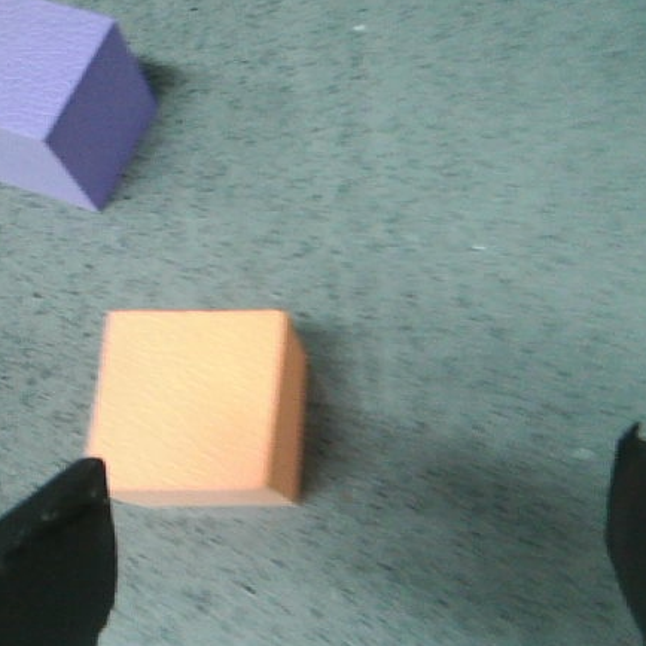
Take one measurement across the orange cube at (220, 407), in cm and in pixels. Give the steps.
Actual span ≈ 7.7 cm
Opposite edges: (93, 407), (304, 407)
Span in pixels = 304 - 93 = 211 px
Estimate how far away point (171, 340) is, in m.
0.24
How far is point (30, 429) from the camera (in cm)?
29.8
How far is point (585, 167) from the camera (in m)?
0.33
